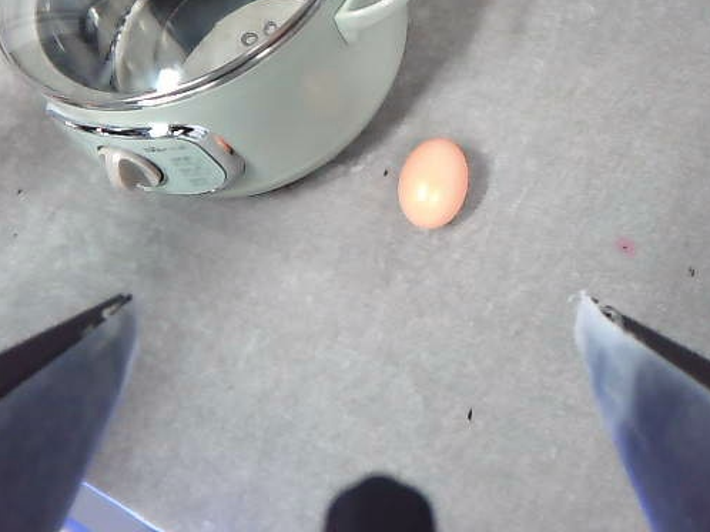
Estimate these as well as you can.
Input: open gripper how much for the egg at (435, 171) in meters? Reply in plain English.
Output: The egg at (435, 171) is roughly 0.042 meters across.
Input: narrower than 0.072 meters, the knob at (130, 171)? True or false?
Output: True.
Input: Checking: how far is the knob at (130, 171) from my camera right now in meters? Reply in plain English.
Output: From the lens, the knob at (130, 171) is about 0.390 meters away.
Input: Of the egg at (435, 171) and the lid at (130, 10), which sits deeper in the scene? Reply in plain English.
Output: Of the pair the egg at (435, 171) and the lid at (130, 10), the one farther out is the lid.
